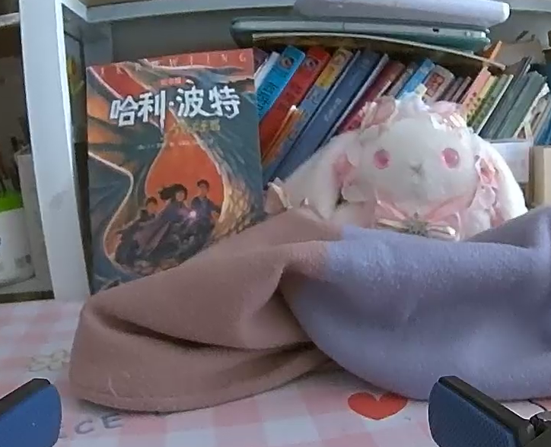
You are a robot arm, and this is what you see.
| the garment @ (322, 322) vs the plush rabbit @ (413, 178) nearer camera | garment |
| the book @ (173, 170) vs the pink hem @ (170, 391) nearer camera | pink hem |
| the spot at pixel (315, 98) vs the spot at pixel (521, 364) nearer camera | spot at pixel (521, 364) |
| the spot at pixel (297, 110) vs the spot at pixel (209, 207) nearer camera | spot at pixel (209, 207) |
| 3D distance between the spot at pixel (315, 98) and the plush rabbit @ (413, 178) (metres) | 0.182 |
